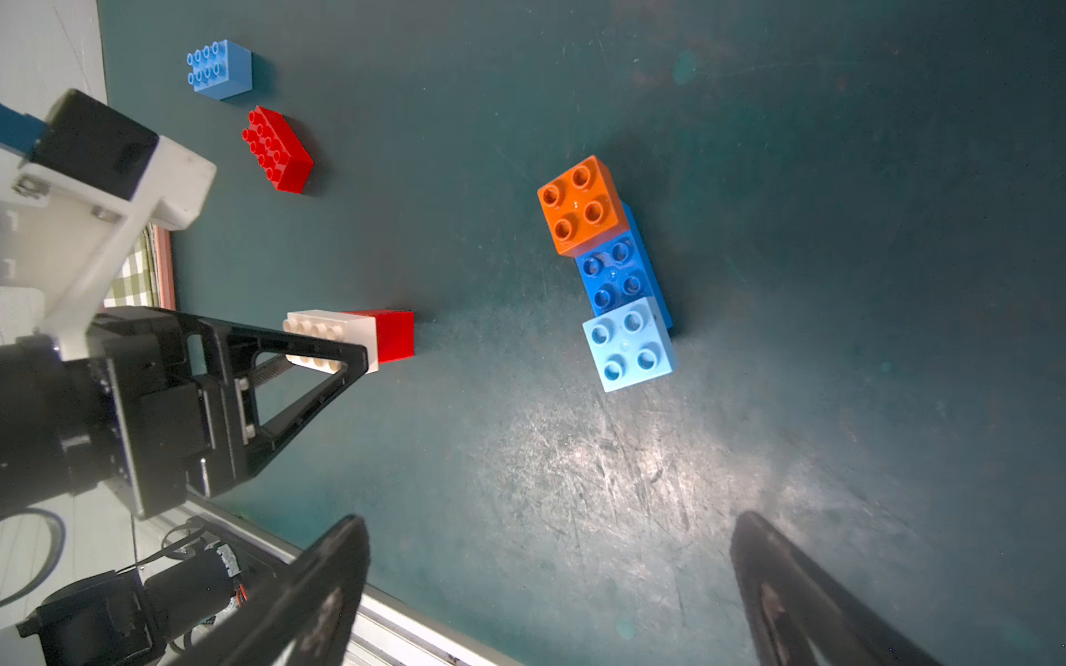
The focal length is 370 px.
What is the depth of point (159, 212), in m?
0.16
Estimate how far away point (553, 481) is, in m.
0.23
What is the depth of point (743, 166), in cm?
17.5
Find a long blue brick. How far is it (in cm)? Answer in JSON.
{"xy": [220, 63], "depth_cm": 33.7}
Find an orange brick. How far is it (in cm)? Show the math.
Position in the image: (579, 197)
Edges: (548, 225), (615, 190)
Apparent size = sqrt((615 - 548)^2 + (225 - 190)^2) = 76 px
Real size ≈ 3.3 cm
Depth = focal length * real size / apparent size = 370 * 3.3 / 76 = 16.1 cm
